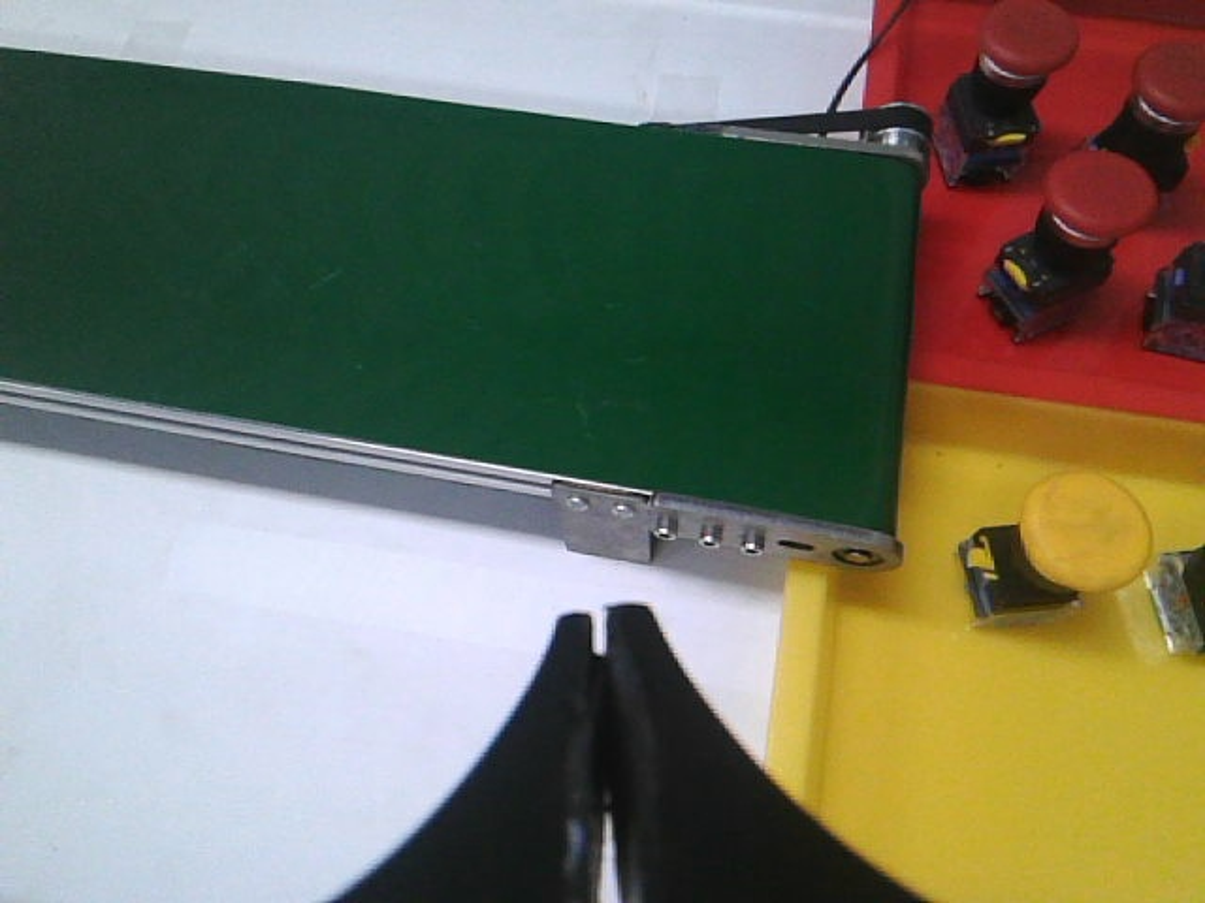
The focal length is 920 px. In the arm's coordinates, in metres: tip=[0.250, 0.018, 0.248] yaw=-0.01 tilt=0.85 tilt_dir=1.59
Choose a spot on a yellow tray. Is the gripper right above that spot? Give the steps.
Yellow tray: pixel (998, 762)
Spot straight below the gripper: (640, 840)
Gap right in the picture: about 0.126 m
Gap up in the picture: about 0.023 m
Picture right, in the arm's axes = (cos(yaw), sin(yaw)) = (cos(-0.01), sin(-0.01)) = (1.000, -0.010)
Picture up, in the arm's axes = (-sin(yaw), cos(yaw)) = (0.010, 1.000)
Move = gap right * picture right + gap up * picture up = 0.126 * (1.000, -0.010) + 0.023 * (0.010, 1.000) = (0.126, 0.022) m
New position = tip + move = (0.250, 0.018) + (0.126, 0.022) = (0.376, 0.040) m
Length of the move = sqrt(0.126^2 + 0.022^2) = 0.128 m
Lined up (within 0.02 m)? 0.128 >= 0.02, so no
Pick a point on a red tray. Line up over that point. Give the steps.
Red tray: pixel (1094, 362)
Spot straight below the gripper: (640, 840)
Gap right in the picture: about 0.194 m
Gap up in the picture: about 0.178 m
Picture right, in the arm's axes = (cos(yaw), sin(yaw)) = (cos(-0.01), sin(-0.01)) = (1.000, -0.010)
Picture up, in the arm's axes = (-sin(yaw), cos(yaw)) = (0.010, 1.000)
Move = gap right * picture right + gap up * picture up = 0.194 * (1.000, -0.010) + 0.178 * (0.010, 1.000) = (0.196, 0.176) m
New position = tip + move = (0.250, 0.018) + (0.196, 0.176) = (0.446, 0.194) m
Length of the move = sqrt(0.196^2 + 0.176^2) = 0.263 m
Lined up already (within 0.02 m)? 0.263 >= 0.02, so no
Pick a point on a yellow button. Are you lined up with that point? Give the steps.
Yellow button: pixel (1085, 531)
Spot straight below the gripper: (640, 840)
Gap right in the picture: about 0.138 m
Gap up in the picture: about 0.077 m
Picture right, in the arm's axes = (cos(yaw), sin(yaw)) = (cos(-0.01), sin(-0.01)) = (1.000, -0.010)
Picture up, in the arm's axes = (-sin(yaw), cos(yaw)) = (0.010, 1.000)
Move = gap right * picture right + gap up * picture up = 0.138 * (1.000, -0.010) + 0.077 * (0.010, 1.000) = (0.139, 0.076) m
New position = tip + move = (0.250, 0.018) + (0.139, 0.076) = (0.389, 0.094) m
Length of the move = sqrt(0.139^2 + 0.076^2) = 0.158 m
Lined up (within 0.02 m)? 0.158 >= 0.02, so no
